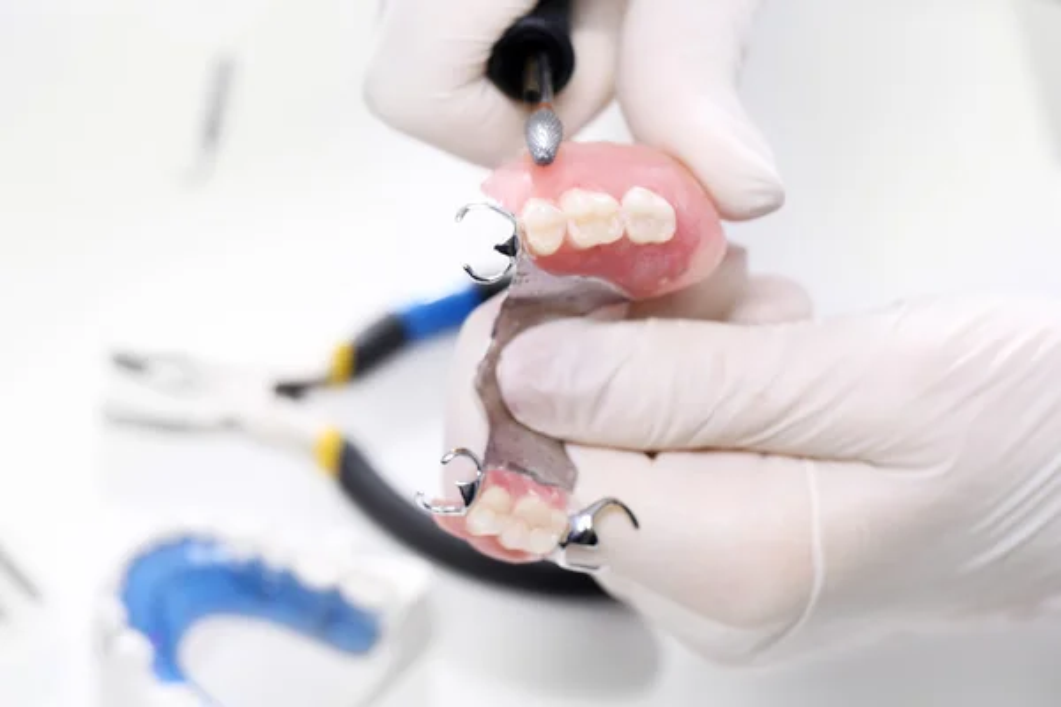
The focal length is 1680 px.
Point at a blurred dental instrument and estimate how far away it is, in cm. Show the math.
Location: (320, 439)
Opposite edges: (115, 354), (607, 598)
Size in the image = sqrt((607 - 115)^2 + (598 - 354)^2) = 549 px
Physical size: about 13.8 cm
Distance = focal length * physical size / size in the image = 1680 * 13.8 / 549 = 42.2 cm
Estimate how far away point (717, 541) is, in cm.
30.9
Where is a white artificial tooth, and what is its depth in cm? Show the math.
Location: (591, 218)
Opposite edges: (564, 193), (618, 239)
Size in the image = sqrt((618 - 564)^2 + (239 - 193)^2) = 71 px
Physical size: about 1.2 cm
Distance = focal length * physical size / size in the image = 1680 * 1.2 / 71 = 28.4 cm
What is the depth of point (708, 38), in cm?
32.9
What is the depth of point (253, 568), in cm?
38.4
